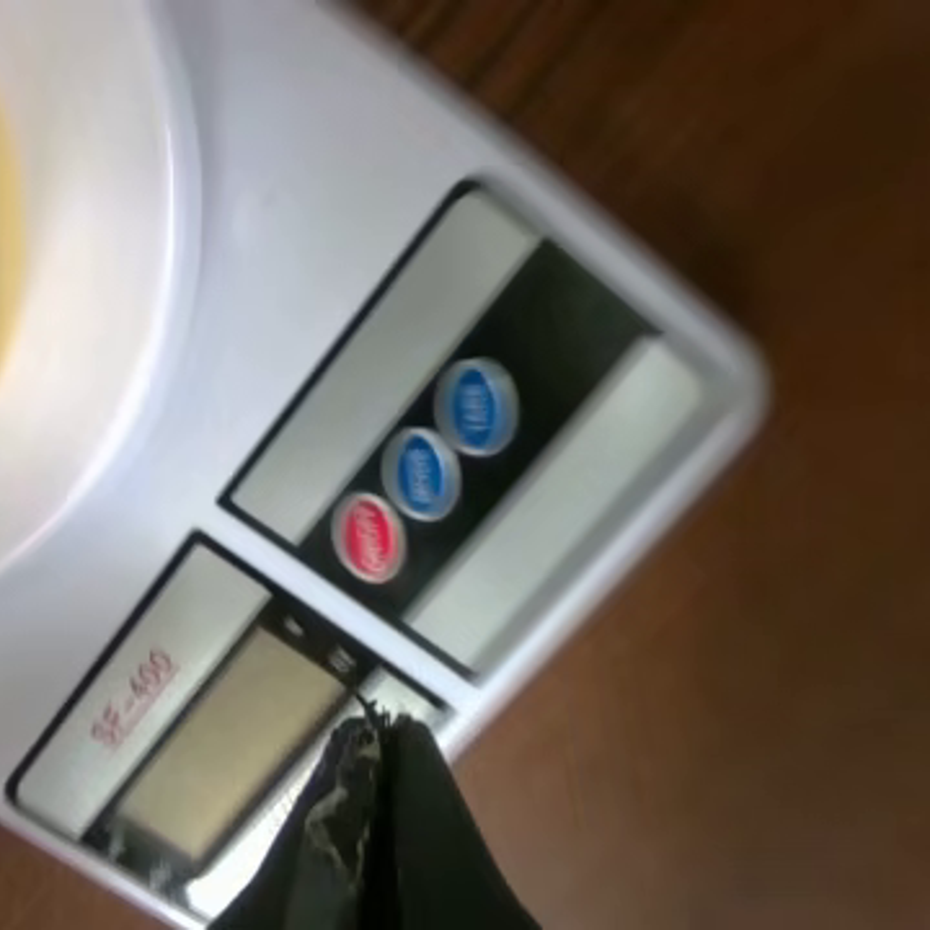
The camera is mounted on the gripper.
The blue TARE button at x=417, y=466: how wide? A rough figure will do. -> About 12 millimetres across.
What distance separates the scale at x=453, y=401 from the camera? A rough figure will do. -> Roughly 136 millimetres from the viewpoint.
